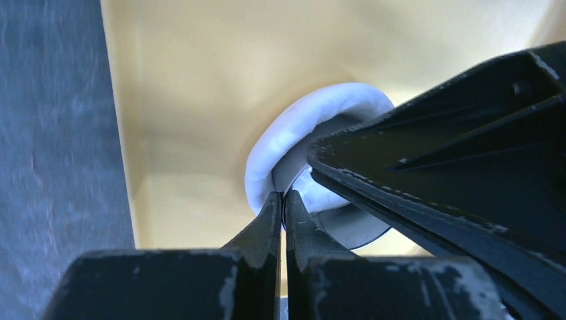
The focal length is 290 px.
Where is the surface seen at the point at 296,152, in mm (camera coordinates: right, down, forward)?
(4, -4, 140)

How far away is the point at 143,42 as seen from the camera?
0.113 m

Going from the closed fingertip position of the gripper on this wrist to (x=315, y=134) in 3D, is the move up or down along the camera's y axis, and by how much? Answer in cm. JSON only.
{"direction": "up", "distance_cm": 3.1}

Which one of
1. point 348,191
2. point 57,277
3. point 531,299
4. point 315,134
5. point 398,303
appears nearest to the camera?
point 398,303

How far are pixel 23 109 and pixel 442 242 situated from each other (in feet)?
0.529

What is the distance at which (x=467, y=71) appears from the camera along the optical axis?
0.304 ft

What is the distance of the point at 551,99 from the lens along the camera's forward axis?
7.5 centimetres

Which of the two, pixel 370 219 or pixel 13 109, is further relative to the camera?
pixel 370 219

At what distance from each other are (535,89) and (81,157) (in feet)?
0.578

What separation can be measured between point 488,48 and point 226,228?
17.8 centimetres

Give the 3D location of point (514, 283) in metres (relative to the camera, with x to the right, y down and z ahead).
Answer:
(0.059, 0.032, 0.074)

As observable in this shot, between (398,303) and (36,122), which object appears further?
(36,122)

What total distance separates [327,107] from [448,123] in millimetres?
53

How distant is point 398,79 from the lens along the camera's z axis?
0.149 m

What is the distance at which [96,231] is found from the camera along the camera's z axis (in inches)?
6.15

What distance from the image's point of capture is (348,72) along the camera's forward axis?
14.1cm

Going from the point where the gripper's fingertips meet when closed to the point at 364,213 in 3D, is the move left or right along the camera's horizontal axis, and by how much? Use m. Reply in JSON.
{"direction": "right", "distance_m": 0.047}

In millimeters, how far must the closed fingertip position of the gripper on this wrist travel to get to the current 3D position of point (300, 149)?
27

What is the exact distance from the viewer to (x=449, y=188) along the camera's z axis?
0.257ft

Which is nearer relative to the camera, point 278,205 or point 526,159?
point 526,159

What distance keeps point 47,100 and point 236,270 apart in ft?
0.421

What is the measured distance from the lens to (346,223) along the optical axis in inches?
6.77

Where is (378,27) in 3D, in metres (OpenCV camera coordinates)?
(0.042, -0.061, 0.132)

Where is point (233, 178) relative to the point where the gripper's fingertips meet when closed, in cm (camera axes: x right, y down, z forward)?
(-2.8, -0.9, 0.9)

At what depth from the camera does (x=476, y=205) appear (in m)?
0.072

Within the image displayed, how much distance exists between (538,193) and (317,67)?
0.096 metres

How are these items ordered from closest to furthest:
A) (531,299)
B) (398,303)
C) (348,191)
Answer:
1. (398,303)
2. (531,299)
3. (348,191)
